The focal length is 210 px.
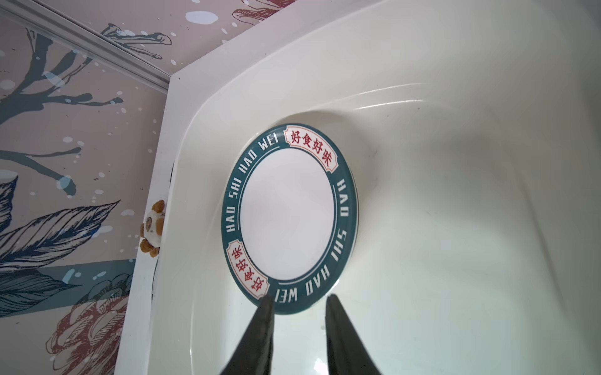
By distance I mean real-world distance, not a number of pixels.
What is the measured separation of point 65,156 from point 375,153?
0.633m

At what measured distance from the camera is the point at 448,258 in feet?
0.516

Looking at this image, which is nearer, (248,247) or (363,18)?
(363,18)

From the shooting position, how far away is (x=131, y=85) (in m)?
0.541

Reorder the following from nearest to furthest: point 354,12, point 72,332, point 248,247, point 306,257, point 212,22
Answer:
1. point 354,12
2. point 306,257
3. point 248,247
4. point 212,22
5. point 72,332

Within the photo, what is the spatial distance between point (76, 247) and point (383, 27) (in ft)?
2.267

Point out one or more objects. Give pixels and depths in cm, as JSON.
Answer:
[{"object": "small plush toy", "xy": [151, 227], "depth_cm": 40.2}, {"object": "green-lettered plate", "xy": [290, 220], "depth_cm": 22.5}]

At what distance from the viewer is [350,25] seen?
15.3 cm

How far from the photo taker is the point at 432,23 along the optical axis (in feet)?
0.458

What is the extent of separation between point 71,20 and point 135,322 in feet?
1.997

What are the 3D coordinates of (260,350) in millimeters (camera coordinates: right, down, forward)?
(-12, 48, 64)

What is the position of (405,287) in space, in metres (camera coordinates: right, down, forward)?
(0.086, 0.079, 0.171)

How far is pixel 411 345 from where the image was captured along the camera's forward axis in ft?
0.534

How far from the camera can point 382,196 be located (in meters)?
0.192

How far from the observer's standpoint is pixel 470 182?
15.6 centimetres

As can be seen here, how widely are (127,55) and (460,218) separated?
2.332 feet

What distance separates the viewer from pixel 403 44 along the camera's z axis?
15.7 cm

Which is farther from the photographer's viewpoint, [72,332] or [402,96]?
[72,332]
